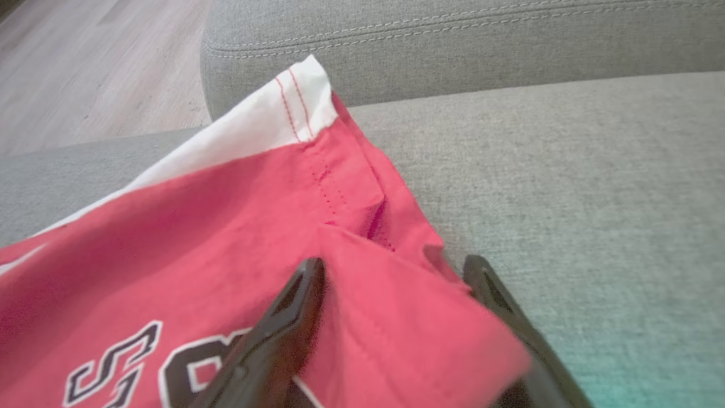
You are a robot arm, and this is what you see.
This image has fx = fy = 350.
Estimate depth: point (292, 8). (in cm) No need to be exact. 28 centimetres
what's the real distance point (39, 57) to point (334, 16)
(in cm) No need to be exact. 155 centimetres
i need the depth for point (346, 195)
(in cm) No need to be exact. 12 centimetres
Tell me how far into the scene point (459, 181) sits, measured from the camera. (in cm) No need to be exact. 12 centimetres
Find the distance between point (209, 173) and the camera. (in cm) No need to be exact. 13 centimetres
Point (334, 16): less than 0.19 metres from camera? nope
